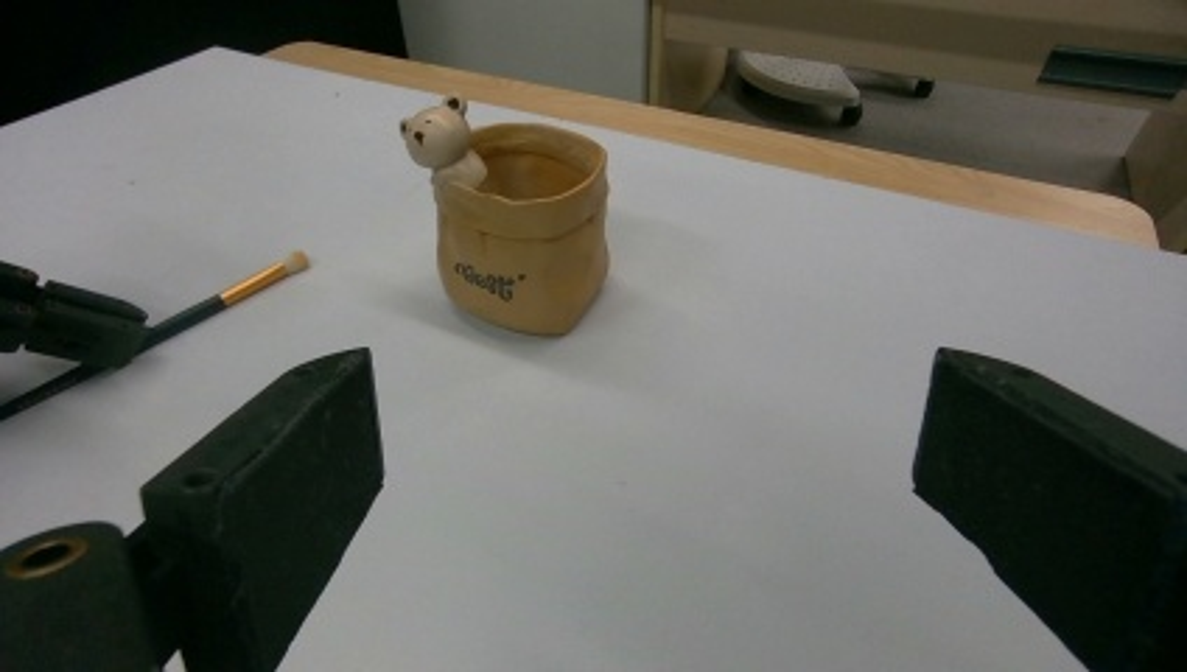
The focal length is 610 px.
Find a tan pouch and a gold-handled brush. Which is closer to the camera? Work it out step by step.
Tan pouch: at (522, 228), depth ≈ 24.9 cm
Gold-handled brush: at (295, 264), depth ≈ 33.5 cm
Depths: 24.9 < 33.5
Closer: tan pouch
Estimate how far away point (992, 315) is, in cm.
30.0
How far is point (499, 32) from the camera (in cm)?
156.1
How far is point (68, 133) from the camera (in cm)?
47.5
